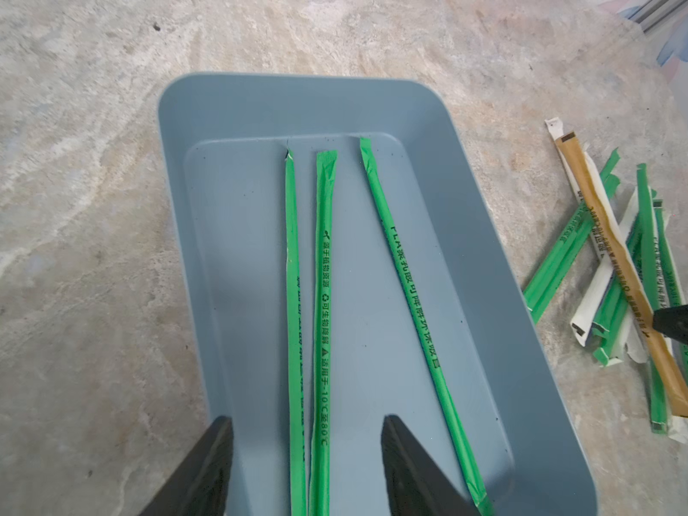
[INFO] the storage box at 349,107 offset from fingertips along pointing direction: 152 mm.
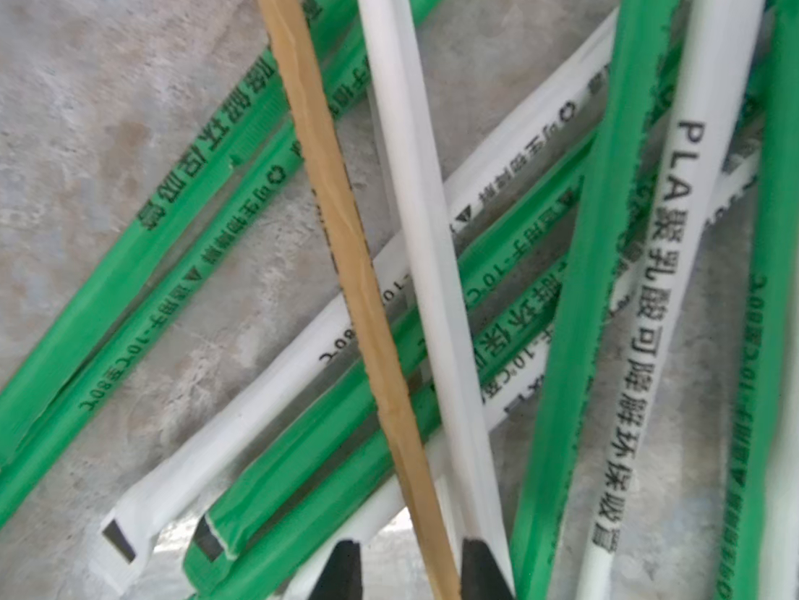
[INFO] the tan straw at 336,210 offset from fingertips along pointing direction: 32 mm.
